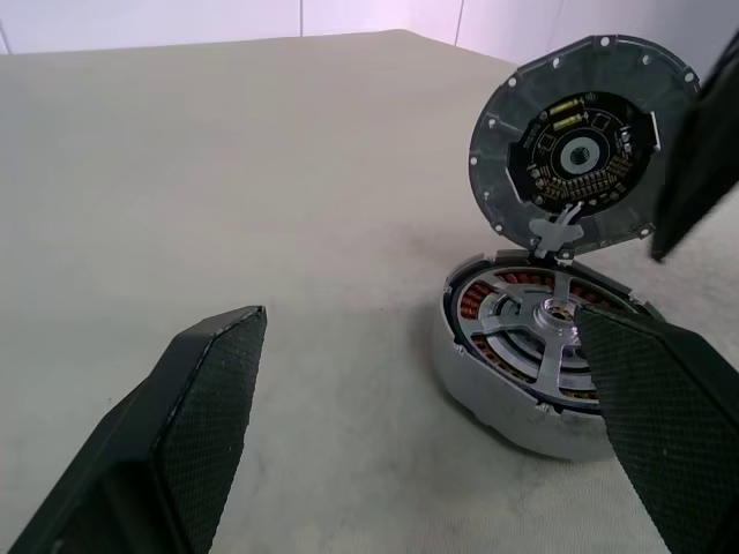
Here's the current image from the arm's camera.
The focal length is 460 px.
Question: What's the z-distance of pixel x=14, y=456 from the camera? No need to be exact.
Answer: 0.15 m

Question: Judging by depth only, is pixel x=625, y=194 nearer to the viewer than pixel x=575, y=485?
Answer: No

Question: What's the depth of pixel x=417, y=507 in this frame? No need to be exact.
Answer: 0.14 m

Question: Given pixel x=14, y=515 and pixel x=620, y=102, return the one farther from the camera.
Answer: Pixel x=620, y=102

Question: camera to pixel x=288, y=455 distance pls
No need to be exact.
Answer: 0.15 m

